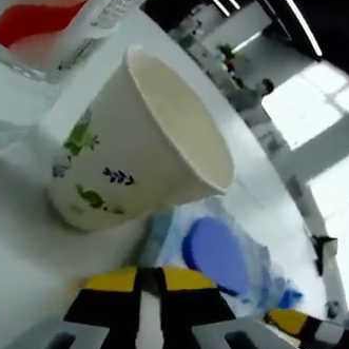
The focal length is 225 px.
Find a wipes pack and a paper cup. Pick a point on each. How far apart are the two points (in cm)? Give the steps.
Wipes pack: at (219, 254), depth: about 19.0 cm
Paper cup: at (138, 144), depth: about 6.9 cm
Offset in the image plane: about 10.9 cm
Depth offset = 19.0 - 6.9 = 12.1 cm
Distance = sqrt(offset in the image plane^2 + depth offset^2) = sqrt(10.9^2 + 12.1^2) = 16.3 cm
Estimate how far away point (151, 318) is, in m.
0.118
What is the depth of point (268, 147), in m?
2.951
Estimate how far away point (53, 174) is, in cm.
10.6
